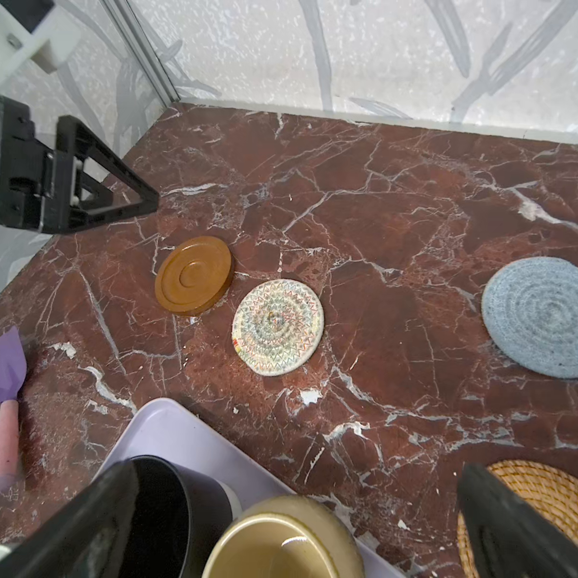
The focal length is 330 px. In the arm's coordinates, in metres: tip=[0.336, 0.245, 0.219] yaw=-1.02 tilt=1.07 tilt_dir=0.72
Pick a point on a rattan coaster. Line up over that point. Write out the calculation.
Rattan coaster: at (577, 504)
Going straight down, the gripper lands at: (363, 502)
Gap right in the image ≈ 0.146 m
Gap up in the image ≈ -0.004 m
Image right, in the arm's axes = (cos(yaw), sin(yaw)) = (cos(-1.02), sin(-1.02)) = (0.523, -0.852)
Image up, in the arm's axes = (-sin(yaw), cos(yaw)) = (0.852, 0.523)
Move = gap right × image right + gap up × image up = 0.146 × (0.523, -0.852) + (-0.004) × (0.852, 0.523) = (0.073, -0.126) m
Goal = tip + move = (0.336, 0.245) + (0.073, -0.126) = (0.409, 0.119) m
Length of the move = √(0.073² + (-0.126)²) = 0.146 m
Lined up already (within 0.02 m)? 0.146 ≥ 0.02, so no
